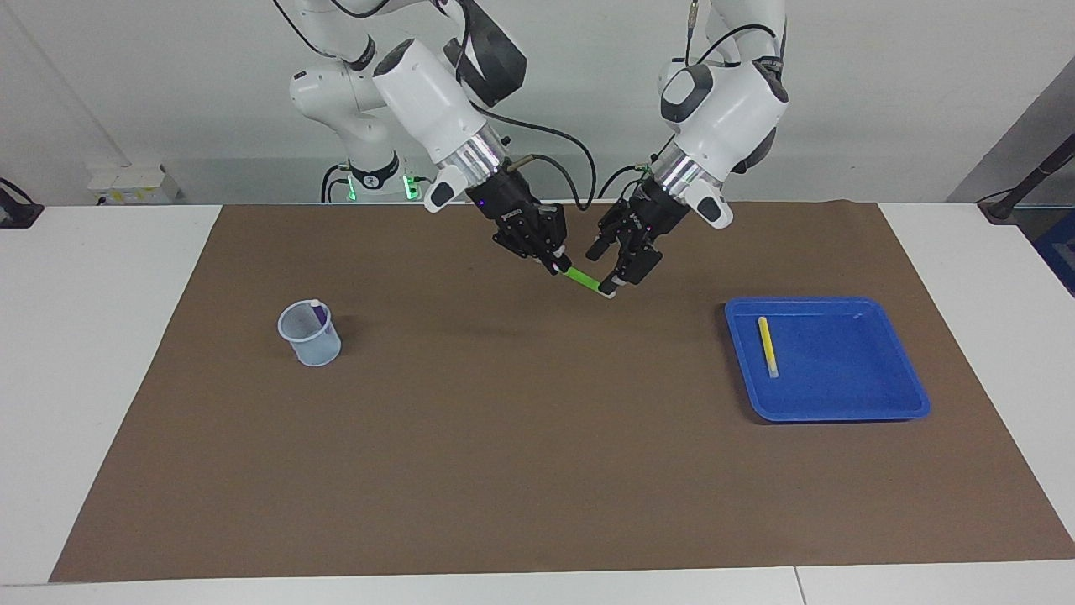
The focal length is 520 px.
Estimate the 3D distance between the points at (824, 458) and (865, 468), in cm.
6.7
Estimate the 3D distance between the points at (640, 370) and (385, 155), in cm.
79.8
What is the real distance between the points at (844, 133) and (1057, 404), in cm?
124.7
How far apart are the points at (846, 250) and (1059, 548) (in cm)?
63.2
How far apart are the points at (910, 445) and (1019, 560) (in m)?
0.206
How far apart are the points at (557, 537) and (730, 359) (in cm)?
46.6
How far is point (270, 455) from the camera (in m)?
0.880
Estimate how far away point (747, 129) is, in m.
0.624
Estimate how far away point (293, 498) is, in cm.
83.9
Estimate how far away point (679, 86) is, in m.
0.694
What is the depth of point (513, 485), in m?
0.858
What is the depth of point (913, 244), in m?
1.193
